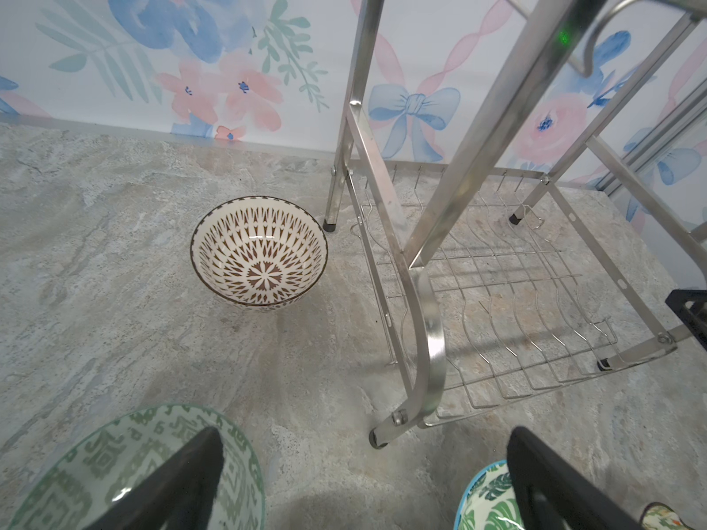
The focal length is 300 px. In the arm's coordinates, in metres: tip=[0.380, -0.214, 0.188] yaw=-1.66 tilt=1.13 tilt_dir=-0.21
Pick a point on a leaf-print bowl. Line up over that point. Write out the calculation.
Leaf-print bowl: pixel (126, 449)
Going straight down, the gripper lands at: (308, 485)
Offset right in the image ≈ -0.121 m
Offset up in the image ≈ 0.014 m
Image right, in the arm's axes = (cos(yaw), sin(yaw)) = (cos(-1.66), sin(-1.66)) = (-0.089, -0.996)
Image up, in the arm's axes = (-sin(yaw), cos(yaw)) = (0.996, -0.089)
Move = offset right × image right + offset up × image up = -0.121 × (-0.089, -0.996) + 0.014 × (0.996, -0.089) = (0.025, 0.119) m
New position = tip + move = (0.380, -0.214) + (0.025, 0.119) = (0.405, -0.095) m
Distance to move = √(0.025² + 0.119²) = 0.122 m
Lined up to begin with (within 0.02 m)? 0.122 ≥ 0.02, so no
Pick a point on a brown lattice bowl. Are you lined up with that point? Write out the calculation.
Brown lattice bowl: pixel (258, 247)
Going straight down, the gripper lands at: (308, 485)
Offset right in the image ≈ -0.076 m
Offset up in the image ≈ 0.190 m
Image right, in the arm's axes = (cos(yaw), sin(yaw)) = (cos(-1.66), sin(-1.66)) = (-0.089, -0.996)
Image up, in the arm's axes = (-sin(yaw), cos(yaw)) = (0.996, -0.089)
Move = offset right × image right + offset up × image up = -0.076 × (-0.089, -0.996) + 0.190 × (0.996, -0.089) = (0.196, 0.059) m
New position = tip + move = (0.380, -0.214) + (0.196, 0.059) = (0.576, -0.155) m
Distance to move = √(0.196² + 0.059²) = 0.205 m
Lined up (within 0.02 m)? 0.205 ≥ 0.02, so no
